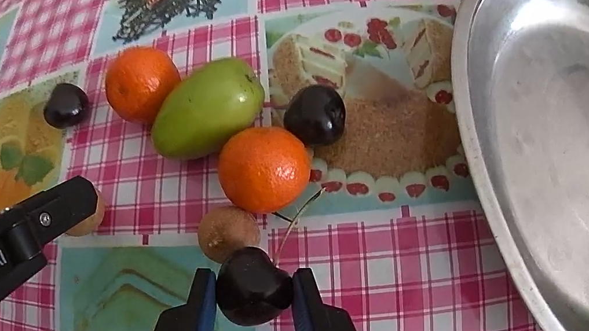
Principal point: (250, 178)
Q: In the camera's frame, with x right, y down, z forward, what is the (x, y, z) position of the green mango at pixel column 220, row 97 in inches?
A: (-0.5, -1.5, 5.8)
